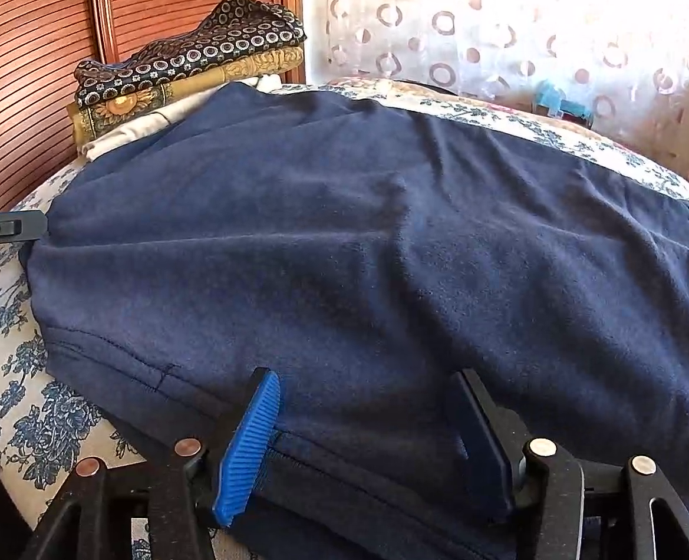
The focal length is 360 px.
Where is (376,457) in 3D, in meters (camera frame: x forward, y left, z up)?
(0.099, -0.009, -0.053)

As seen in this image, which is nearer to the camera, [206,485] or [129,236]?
[206,485]

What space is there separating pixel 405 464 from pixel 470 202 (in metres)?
0.15

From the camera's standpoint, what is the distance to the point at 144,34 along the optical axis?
2.198 feet

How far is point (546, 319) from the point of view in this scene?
0.12 metres

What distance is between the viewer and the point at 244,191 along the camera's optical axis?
0.20m

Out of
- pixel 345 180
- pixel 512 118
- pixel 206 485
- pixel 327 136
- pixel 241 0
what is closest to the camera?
pixel 206 485

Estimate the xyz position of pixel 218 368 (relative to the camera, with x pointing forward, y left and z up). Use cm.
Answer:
(12.4, 4.6, -3.2)

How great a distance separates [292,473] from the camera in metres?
0.10

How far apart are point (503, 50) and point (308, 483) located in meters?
2.12

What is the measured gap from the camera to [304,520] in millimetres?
89

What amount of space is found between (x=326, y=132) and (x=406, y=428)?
214 mm

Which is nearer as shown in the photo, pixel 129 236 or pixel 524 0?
pixel 129 236

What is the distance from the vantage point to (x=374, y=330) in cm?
12.9

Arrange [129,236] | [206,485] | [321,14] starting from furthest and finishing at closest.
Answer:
[321,14]
[129,236]
[206,485]

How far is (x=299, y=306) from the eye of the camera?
139mm

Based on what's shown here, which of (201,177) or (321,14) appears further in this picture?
(321,14)

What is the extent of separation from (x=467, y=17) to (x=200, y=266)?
207.8cm

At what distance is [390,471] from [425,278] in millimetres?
72

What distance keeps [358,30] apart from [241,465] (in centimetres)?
234.4

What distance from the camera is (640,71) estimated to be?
116.7cm

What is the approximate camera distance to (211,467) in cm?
7.0

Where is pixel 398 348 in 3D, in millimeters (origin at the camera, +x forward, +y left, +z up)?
(124, -19, -24)
